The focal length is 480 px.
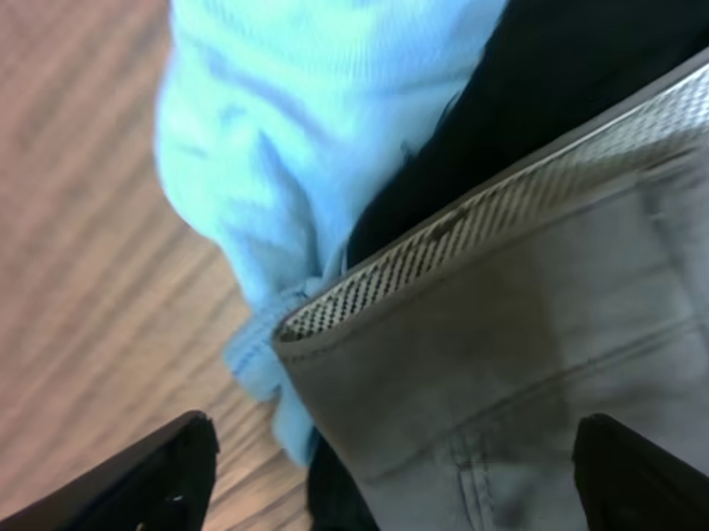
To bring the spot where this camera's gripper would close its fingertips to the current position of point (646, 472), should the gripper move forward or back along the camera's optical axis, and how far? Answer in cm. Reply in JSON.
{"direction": "back", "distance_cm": 2.9}

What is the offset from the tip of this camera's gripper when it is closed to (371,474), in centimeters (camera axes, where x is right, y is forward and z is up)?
(-0.4, 1.5, -1.3)

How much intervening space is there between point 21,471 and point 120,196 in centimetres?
10.1

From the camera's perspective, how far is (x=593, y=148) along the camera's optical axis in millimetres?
92

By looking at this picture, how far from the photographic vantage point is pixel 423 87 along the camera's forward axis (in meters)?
0.117

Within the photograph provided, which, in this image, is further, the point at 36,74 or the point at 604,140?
the point at 36,74

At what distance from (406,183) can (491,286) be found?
3.2cm

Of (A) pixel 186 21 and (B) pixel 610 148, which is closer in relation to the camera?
(B) pixel 610 148

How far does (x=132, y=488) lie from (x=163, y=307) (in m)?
0.085

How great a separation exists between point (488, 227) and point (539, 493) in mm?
63

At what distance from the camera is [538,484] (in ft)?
0.349

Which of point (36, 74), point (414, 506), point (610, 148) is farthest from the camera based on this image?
point (36, 74)

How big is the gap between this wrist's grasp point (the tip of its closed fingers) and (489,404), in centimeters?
2.4

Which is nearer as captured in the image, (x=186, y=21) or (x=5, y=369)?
(x=186, y=21)

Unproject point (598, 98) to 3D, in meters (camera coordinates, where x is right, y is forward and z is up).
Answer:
(0.049, 0.092, 0.034)

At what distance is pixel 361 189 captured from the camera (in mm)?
120

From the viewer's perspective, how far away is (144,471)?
0.237ft

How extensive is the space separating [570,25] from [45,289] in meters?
0.161

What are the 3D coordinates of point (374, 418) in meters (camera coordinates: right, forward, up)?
(0.005, 0.106, -0.034)

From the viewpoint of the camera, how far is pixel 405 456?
10.8cm

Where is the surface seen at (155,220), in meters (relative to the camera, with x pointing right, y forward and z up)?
(-0.057, 0.143, 0.013)

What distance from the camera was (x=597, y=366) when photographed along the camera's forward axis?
101 mm

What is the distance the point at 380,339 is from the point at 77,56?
4.54 inches

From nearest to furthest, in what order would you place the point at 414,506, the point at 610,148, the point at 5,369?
1. the point at 610,148
2. the point at 414,506
3. the point at 5,369

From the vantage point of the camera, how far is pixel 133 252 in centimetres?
14.6

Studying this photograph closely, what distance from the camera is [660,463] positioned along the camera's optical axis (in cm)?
6.6

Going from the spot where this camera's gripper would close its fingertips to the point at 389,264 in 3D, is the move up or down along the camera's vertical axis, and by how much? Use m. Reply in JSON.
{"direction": "up", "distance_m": 0.035}
